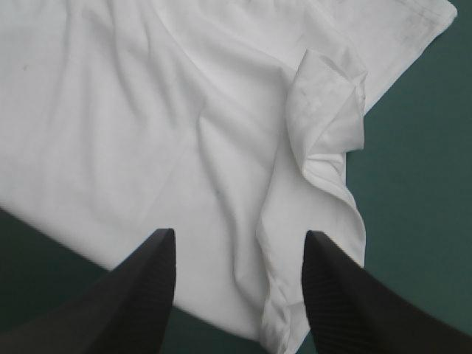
Left or right: where is the T-shirt seen at x=147, y=125 relative to the jaws? -> Easy: left.
Along the gripper's pointing direction, how far is the fingertip plane from the T-shirt seen at x=147, y=125, in cm? -> Around 18.7cm to go.
